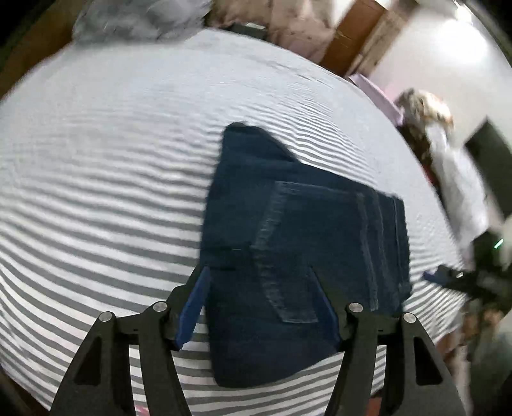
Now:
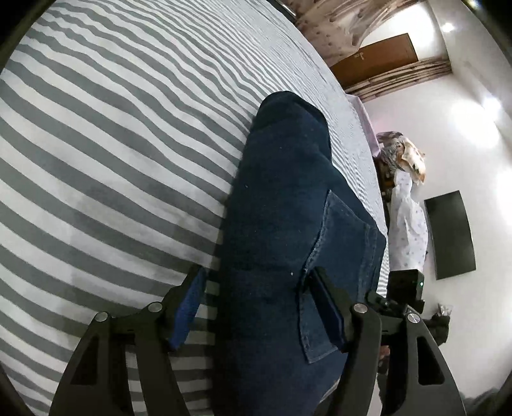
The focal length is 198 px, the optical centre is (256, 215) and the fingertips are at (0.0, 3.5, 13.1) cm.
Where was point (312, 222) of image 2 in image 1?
[251, 211]
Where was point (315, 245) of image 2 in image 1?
[262, 226]
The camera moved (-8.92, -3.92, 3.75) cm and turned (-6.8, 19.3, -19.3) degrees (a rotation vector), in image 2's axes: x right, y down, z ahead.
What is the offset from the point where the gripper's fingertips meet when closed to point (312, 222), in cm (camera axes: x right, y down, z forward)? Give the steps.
Match in image 1: (251, 211)
Lens distortion: small
Corrected for the turn = (251, 211) rotated by (6.8, -19.3, 19.3) degrees = (188, 173)
Shift in x = 188 - 312 = -124 px
Pixels from centre = 188 - 256 = -68 px
Depth = (focal length * move right - pixels from centre * move ahead) / shift = (198 * (-8.92) - (-68) * 3.75) / (-124) = (-1766.16 - (-255)) / (-124) = -1511.16 / (-124) = 12.2 cm
Right of the camera = (x - centre x) * depth / focal length = (312 - 256) * 12.2 / 198 = 3.5 cm
Down from the camera = (y - centre y) * depth / focal length = (222 - 215) * 12.2 / 198 = 0.4 cm
From the fingertips = (right, down, depth) - fingertips = (3.5, 0.4, 12.2) - (0.0, 3.5, 13.1) = (3.5, -3.1, -0.9) cm
Would closing now pinch that exact spot? no
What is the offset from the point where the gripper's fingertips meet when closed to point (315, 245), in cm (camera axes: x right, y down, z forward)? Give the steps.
Match in image 1: (262, 226)
Lens distortion: small
Corrected for the turn = (262, 226) rotated by (6.8, -19.3, 19.3) degrees = (194, 192)
Shift in x = 194 - 315 = -121 px
Pixels from centre = 194 - 256 = -62 px
Depth = (focal length * move right - pixels from centre * move ahead) / shift = (198 * (-8.92) - (-62) * 3.75) / (-121) = (-1766.16 - (-232.5)) / (-121) = -1533.66 / (-121) = 12.7 cm
Right of the camera = (x - centre x) * depth / focal length = (315 - 256) * 12.7 / 198 = 3.8 cm
Down from the camera = (y - centre y) * depth / focal length = (245 - 215) * 12.7 / 198 = 1.9 cm
From the fingertips = (right, down, depth) - fingertips = (3.8, 1.9, 12.7) - (0.0, 3.5, 13.1) = (3.8, -1.6, -0.4) cm
Would closing now pinch that exact spot? maybe
